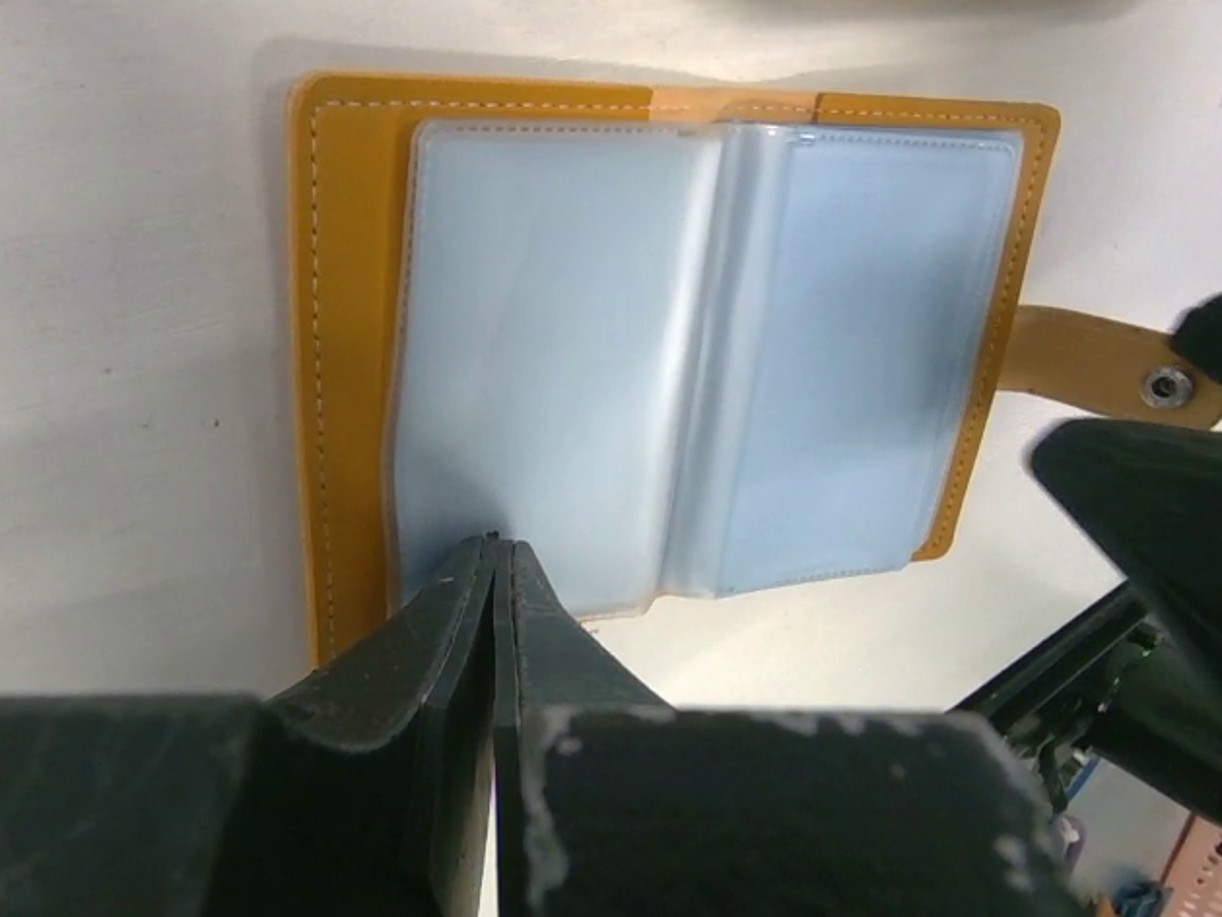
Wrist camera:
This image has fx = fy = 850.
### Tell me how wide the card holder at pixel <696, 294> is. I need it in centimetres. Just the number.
9.1

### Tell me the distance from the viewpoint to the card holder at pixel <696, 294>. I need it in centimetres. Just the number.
15.1

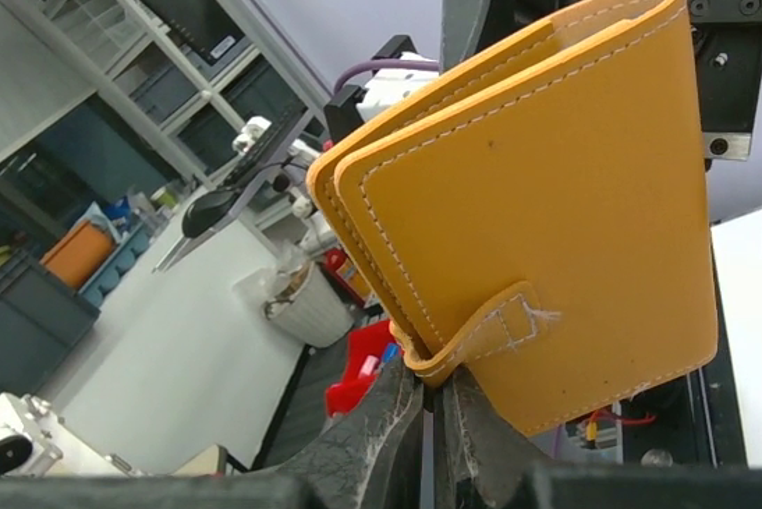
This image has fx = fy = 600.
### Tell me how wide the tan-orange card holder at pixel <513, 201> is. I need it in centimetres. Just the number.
7.1

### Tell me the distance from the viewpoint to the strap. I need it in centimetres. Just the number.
13.1

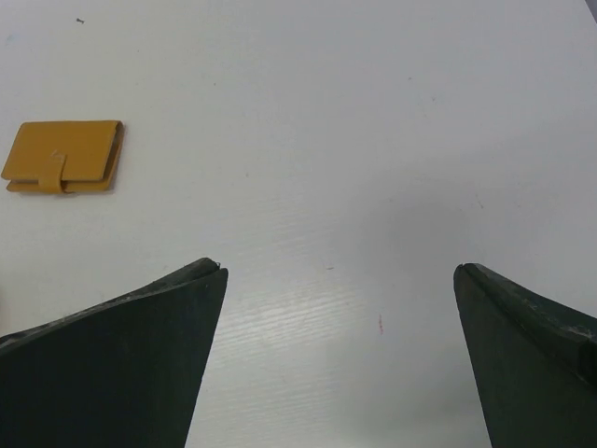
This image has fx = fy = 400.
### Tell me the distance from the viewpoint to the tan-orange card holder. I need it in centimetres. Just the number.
39.8

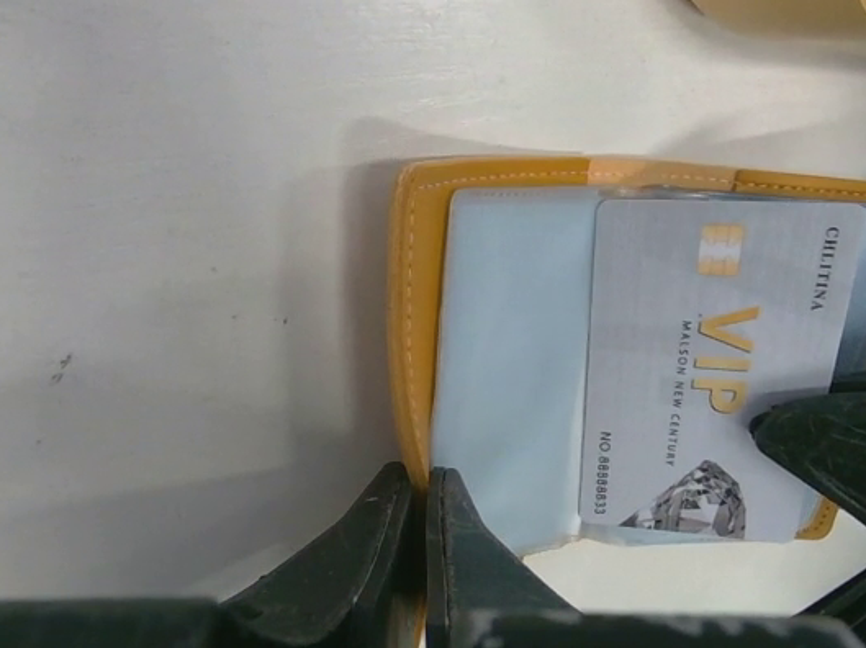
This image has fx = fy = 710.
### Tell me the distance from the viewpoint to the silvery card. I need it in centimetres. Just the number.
15.3

